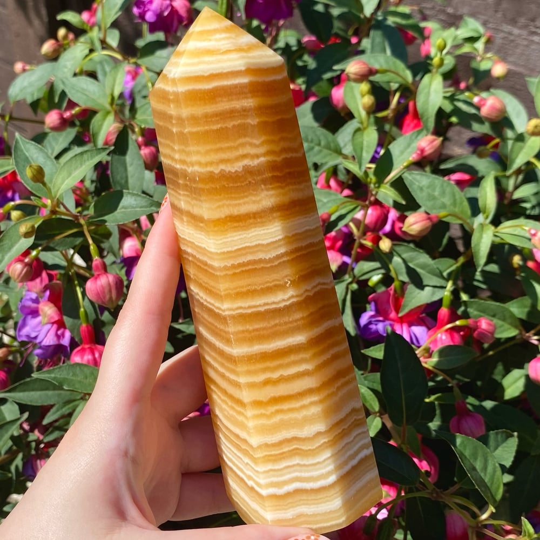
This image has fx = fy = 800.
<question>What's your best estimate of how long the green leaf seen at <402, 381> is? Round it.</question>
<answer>About 4 centimetres</answer>
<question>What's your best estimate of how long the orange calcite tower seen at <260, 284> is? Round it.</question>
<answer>About 21 centimetres</answer>
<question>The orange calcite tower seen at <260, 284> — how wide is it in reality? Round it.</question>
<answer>About 6 centimetres</answer>
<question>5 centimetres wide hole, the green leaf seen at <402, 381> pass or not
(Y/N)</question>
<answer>Y</answer>
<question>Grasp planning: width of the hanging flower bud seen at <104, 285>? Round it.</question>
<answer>About 2 centimetres</answer>
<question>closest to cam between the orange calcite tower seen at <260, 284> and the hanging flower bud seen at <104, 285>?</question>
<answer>The orange calcite tower</answer>
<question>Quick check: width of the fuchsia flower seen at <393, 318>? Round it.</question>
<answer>About 4 centimetres</answer>
